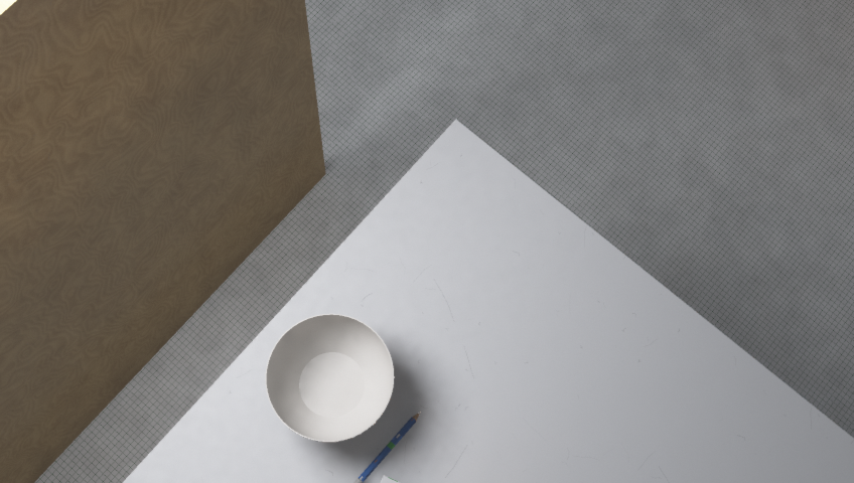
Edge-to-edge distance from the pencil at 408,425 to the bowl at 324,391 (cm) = 4.0 centimeters
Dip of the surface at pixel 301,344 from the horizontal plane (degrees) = 54 deg
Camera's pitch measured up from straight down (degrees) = 16 deg
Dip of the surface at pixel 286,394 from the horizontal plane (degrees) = 50 deg
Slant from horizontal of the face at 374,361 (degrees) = 52 deg
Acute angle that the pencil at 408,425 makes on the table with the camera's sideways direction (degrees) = 49 deg
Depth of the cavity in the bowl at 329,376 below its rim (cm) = 6.4 centimeters
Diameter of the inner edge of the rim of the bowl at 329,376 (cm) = 13.1 centimeters
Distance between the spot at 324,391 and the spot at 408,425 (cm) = 9.8 centimeters
